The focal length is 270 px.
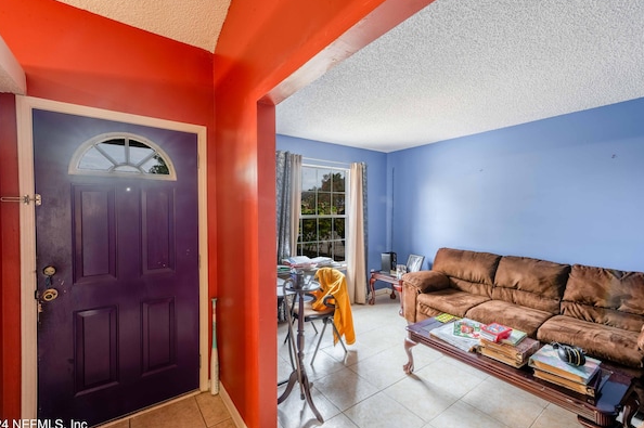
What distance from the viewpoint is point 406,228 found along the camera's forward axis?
190 inches

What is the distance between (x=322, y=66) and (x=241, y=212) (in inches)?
41.2

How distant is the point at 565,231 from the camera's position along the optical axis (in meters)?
3.15

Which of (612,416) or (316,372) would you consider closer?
(612,416)

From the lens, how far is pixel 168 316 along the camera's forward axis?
2.07 meters

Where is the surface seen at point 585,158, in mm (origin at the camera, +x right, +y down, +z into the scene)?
(2857, -599, 3007)

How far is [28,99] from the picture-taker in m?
1.59

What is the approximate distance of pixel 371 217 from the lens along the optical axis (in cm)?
486

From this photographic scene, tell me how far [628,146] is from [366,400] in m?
3.49

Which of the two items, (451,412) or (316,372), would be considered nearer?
(451,412)

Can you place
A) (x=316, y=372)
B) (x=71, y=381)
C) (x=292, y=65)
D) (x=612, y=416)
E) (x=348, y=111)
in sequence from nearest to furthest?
(x=292, y=65), (x=612, y=416), (x=71, y=381), (x=316, y=372), (x=348, y=111)

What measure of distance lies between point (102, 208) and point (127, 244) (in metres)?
0.29

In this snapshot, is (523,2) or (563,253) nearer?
(523,2)

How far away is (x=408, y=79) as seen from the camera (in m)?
2.30

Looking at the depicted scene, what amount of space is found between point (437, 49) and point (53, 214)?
8.99 ft

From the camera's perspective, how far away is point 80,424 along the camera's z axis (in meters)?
1.77

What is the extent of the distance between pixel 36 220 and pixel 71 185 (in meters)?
0.28

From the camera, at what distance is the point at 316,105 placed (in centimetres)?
284

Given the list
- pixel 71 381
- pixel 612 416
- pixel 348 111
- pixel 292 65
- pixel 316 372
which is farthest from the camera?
pixel 348 111

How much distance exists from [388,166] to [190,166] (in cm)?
378

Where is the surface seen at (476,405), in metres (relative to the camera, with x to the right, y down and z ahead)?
(1.19, 1.48, 2.11)

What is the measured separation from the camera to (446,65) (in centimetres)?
207

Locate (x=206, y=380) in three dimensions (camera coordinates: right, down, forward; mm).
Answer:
(-953, 1373, 2209)
